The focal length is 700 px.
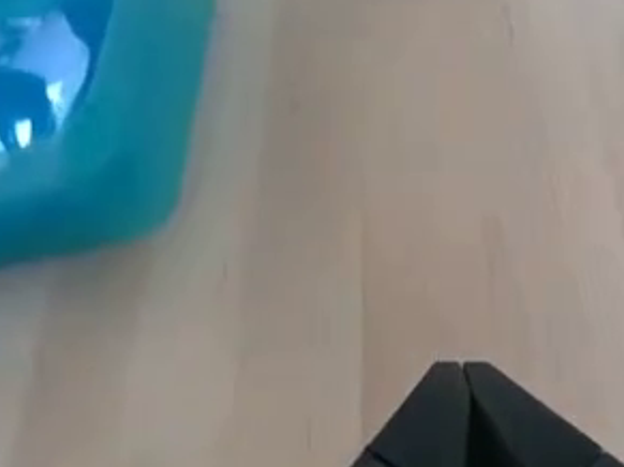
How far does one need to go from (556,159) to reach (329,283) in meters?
0.092

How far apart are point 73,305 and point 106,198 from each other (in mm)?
51

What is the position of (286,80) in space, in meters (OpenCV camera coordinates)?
(-0.010, -0.069, 0.326)

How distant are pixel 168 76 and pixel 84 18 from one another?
0.306 ft

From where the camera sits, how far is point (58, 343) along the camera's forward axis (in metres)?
0.289

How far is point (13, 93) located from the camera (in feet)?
1.218

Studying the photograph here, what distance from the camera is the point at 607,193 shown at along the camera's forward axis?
224 mm

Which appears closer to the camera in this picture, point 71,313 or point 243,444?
point 243,444

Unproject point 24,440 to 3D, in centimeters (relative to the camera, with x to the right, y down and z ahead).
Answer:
(-10.5, 7.7, 26.6)

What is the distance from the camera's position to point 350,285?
0.807 feet

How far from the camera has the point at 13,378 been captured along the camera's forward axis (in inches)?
11.31

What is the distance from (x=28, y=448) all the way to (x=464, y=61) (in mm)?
226

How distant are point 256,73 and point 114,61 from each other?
0.241ft

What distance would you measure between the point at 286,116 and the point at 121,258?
0.092 m

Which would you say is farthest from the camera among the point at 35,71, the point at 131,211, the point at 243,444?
the point at 35,71

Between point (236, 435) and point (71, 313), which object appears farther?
point (71, 313)

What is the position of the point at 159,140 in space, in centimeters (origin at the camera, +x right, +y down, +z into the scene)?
(-6.3, -3.9, 30.6)

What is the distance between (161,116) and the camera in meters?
0.309

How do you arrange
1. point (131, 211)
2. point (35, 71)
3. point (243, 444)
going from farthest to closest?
point (35, 71) > point (131, 211) > point (243, 444)

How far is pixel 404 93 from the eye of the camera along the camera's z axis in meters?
0.291

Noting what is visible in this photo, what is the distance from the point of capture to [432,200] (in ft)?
0.831

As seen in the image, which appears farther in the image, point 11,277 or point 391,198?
point 11,277

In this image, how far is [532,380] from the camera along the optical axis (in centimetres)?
19.8
